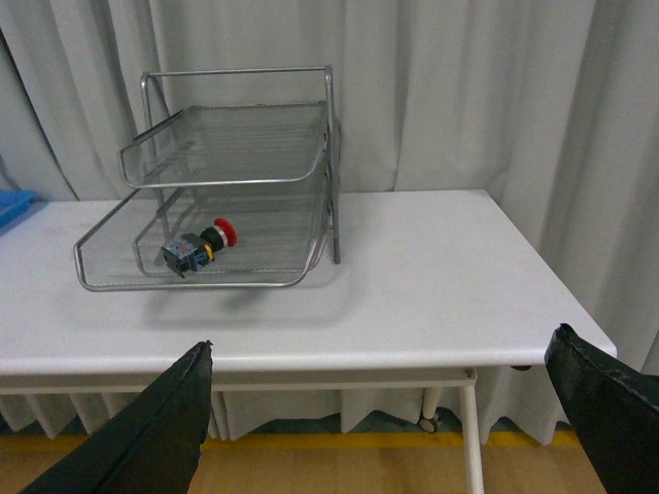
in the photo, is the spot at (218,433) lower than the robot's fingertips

yes

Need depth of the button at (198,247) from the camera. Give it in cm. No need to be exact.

44

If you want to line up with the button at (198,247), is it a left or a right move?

left

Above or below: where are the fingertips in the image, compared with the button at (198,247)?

below

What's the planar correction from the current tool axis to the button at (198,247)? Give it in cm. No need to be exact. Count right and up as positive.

[-15, -15]

